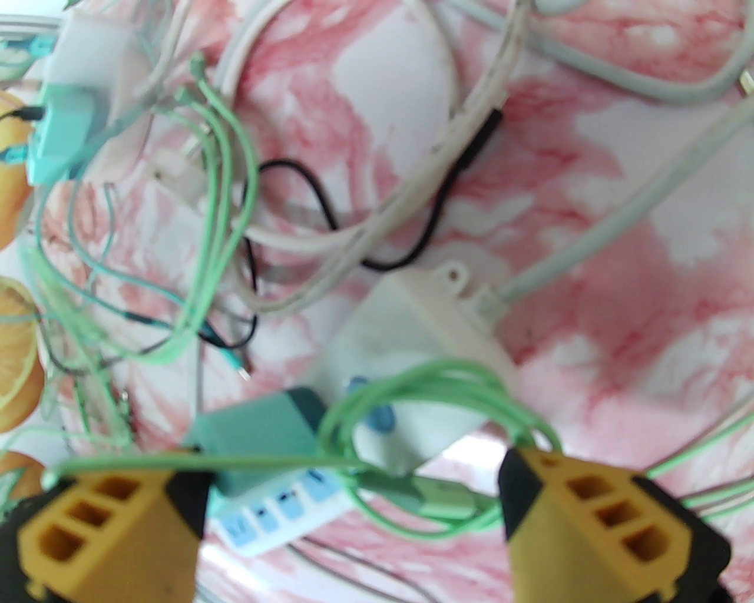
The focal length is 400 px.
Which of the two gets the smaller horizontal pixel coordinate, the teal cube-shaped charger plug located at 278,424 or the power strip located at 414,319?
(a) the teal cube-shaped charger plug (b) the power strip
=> (a)
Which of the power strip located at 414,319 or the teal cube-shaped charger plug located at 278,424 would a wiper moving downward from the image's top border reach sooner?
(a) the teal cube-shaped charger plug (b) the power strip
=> (b)
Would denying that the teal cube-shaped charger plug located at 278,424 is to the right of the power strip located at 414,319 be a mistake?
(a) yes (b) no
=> (b)
